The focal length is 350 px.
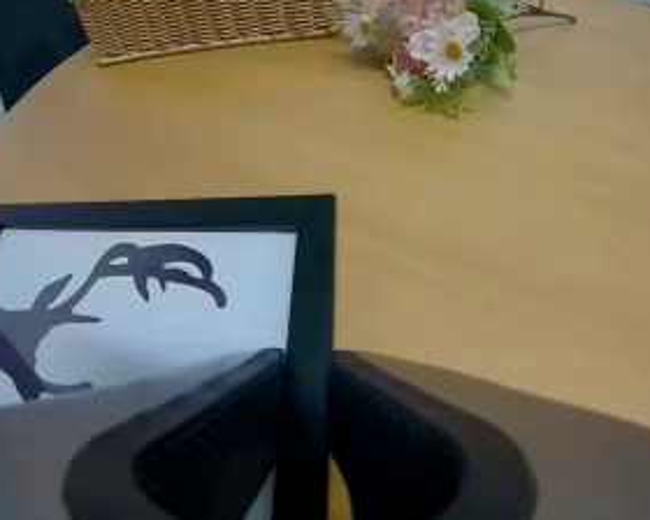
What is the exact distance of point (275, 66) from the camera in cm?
27.7

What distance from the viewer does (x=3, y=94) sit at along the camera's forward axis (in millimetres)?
689

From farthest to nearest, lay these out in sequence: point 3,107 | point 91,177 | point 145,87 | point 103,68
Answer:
1. point 3,107
2. point 103,68
3. point 145,87
4. point 91,177

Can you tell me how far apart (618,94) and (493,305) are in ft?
0.774

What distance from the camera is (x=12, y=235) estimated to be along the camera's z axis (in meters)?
0.145

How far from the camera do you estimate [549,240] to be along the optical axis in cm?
15.3

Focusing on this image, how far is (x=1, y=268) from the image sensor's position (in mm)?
140

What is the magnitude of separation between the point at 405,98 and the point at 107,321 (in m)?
0.218

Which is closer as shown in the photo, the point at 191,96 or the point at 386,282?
the point at 386,282

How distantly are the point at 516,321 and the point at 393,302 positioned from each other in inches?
1.98

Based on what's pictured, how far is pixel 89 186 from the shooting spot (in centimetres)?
20.5

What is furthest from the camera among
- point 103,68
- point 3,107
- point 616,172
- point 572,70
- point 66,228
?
point 3,107

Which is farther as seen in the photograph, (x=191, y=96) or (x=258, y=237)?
(x=191, y=96)

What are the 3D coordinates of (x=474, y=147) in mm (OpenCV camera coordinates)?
(91, -64, 194)

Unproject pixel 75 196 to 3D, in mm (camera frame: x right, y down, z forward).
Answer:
(-166, -35, 201)

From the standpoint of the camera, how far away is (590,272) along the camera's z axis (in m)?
0.141

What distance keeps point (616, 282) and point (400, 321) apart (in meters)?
0.101

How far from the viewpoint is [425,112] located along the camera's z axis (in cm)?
21.8

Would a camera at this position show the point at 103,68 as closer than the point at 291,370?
No

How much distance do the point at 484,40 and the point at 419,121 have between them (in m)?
0.075

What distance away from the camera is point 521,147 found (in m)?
0.191

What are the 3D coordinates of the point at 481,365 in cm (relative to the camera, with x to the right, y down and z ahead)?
(5.7, 4.1, 12.7)

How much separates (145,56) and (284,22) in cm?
16.8
